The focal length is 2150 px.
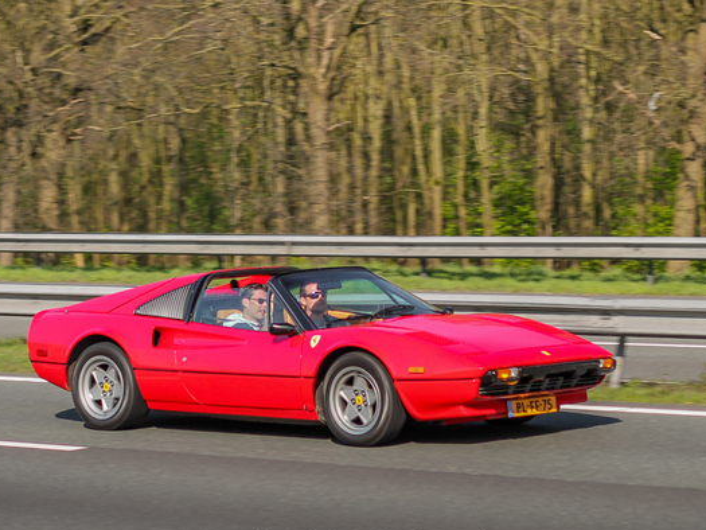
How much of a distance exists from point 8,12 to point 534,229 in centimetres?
1216

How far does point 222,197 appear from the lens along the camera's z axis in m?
48.1

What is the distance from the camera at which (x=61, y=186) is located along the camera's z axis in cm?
5332

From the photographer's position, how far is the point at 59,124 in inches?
1775

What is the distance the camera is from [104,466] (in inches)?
523

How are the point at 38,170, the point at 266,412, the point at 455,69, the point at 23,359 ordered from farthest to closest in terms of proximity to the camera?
the point at 38,170 > the point at 455,69 > the point at 23,359 > the point at 266,412

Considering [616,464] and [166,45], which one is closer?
[616,464]

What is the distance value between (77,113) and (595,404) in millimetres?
29572

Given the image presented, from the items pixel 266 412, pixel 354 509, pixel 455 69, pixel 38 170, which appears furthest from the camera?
pixel 38 170

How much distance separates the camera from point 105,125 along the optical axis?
43.0 meters

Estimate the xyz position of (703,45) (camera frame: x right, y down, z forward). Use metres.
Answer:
(6.08, -3.81, 37.34)

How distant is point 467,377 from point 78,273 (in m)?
29.0

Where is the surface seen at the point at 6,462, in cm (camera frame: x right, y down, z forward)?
(-220, 125, 1364)

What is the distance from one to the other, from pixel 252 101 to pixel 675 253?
422 inches

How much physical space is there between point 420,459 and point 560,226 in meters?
35.1

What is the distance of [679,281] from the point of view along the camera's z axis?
35.0 meters

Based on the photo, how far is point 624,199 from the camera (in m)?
45.4

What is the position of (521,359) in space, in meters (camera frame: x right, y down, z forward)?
(1.03, 0.58, 13.19)

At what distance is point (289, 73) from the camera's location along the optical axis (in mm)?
39003

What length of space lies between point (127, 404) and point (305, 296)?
1.73 meters

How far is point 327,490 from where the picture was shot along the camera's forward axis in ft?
38.1

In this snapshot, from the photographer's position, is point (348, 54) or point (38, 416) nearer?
point (38, 416)

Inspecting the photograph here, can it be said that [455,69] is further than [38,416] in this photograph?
Yes
